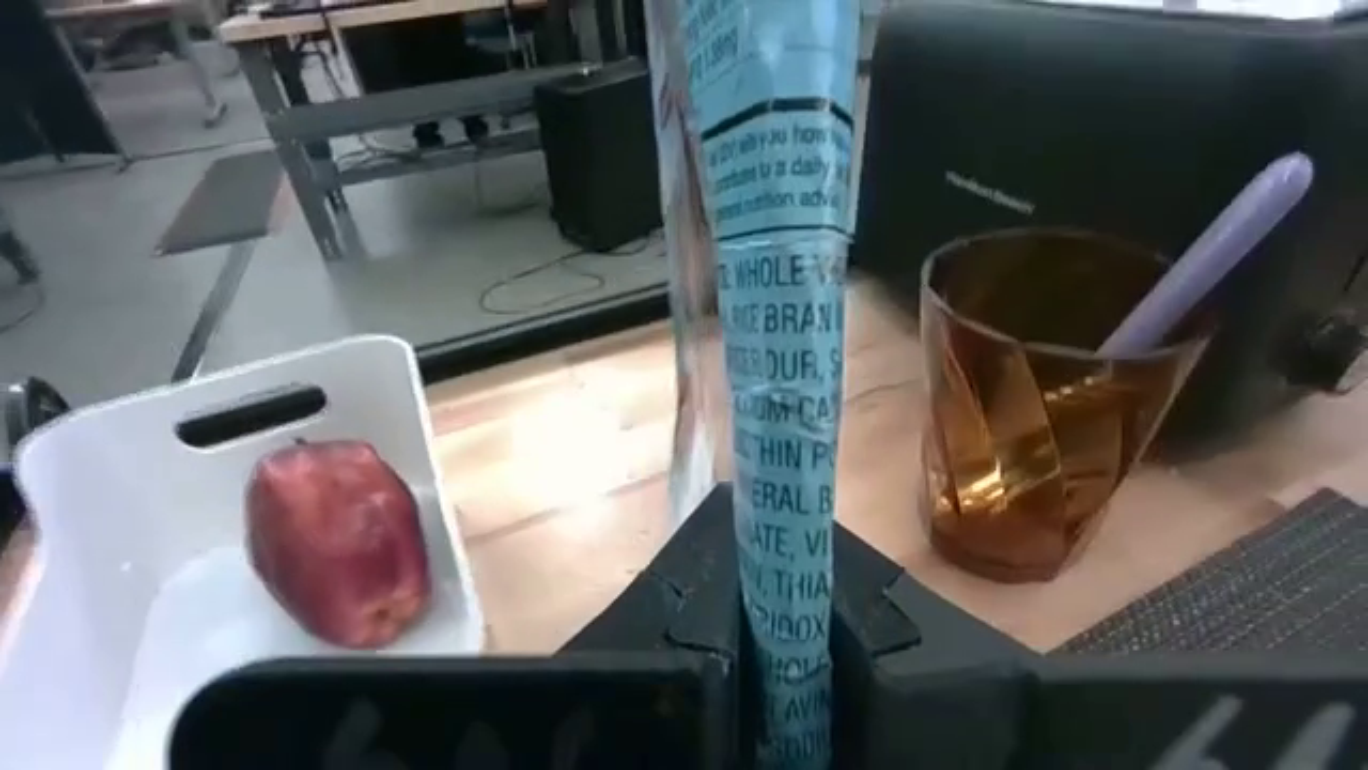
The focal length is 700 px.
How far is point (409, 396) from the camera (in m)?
0.299
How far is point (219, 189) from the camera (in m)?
3.309
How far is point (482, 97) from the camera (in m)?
2.425
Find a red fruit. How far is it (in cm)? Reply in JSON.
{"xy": [334, 533], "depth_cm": 23.8}
